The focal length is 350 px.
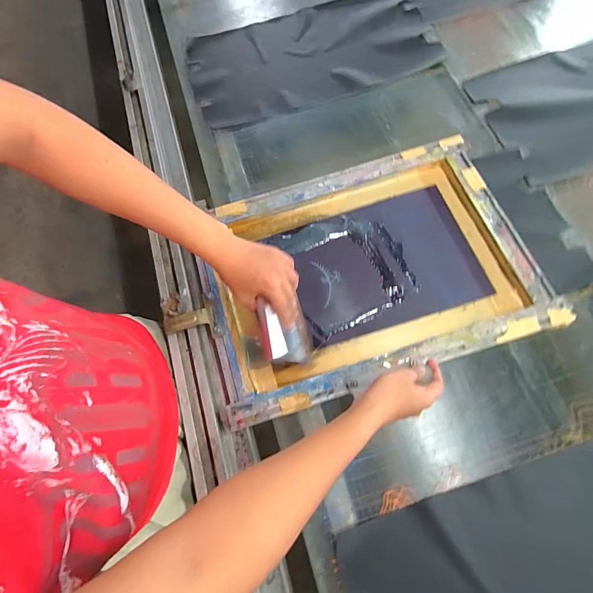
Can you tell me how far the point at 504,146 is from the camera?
697 mm

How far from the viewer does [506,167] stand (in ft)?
2.213

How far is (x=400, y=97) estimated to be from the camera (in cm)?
75.4

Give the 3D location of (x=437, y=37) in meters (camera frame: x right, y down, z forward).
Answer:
(0.329, -0.606, 0.808)

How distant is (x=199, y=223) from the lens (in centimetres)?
43.0

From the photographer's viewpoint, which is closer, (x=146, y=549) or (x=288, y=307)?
(x=146, y=549)

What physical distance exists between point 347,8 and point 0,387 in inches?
41.66

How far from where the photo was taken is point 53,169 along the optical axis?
0.341 m

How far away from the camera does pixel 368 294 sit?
0.603 m

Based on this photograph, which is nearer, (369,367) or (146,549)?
(146,549)

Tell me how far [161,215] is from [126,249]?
1.485m

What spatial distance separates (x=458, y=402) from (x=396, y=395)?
176 mm

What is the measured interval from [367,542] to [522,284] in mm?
460

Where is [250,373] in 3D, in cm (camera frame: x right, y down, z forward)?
(-7.3, 12.2, 54.8)

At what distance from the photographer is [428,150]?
66.8cm

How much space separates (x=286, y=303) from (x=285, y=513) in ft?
0.879

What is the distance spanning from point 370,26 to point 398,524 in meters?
1.030

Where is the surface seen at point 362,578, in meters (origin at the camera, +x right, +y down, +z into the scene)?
(0.088, 0.376, 0.461)

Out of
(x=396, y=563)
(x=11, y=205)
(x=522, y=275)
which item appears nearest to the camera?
(x=396, y=563)

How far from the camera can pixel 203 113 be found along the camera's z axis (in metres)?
0.775

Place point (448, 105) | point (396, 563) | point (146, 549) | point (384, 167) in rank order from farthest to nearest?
1. point (448, 105)
2. point (384, 167)
3. point (396, 563)
4. point (146, 549)

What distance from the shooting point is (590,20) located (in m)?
0.859
